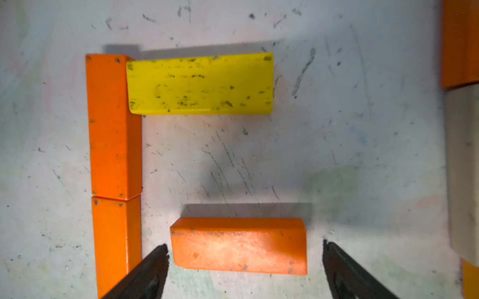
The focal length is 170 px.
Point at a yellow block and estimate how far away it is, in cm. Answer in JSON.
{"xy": [212, 84], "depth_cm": 9.8}
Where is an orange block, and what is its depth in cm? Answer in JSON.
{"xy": [225, 244], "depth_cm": 10.8}
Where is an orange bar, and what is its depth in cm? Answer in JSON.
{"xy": [117, 222], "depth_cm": 12.0}
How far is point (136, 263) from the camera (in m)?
0.13
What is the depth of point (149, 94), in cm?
10.5
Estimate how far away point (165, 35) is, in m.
0.11
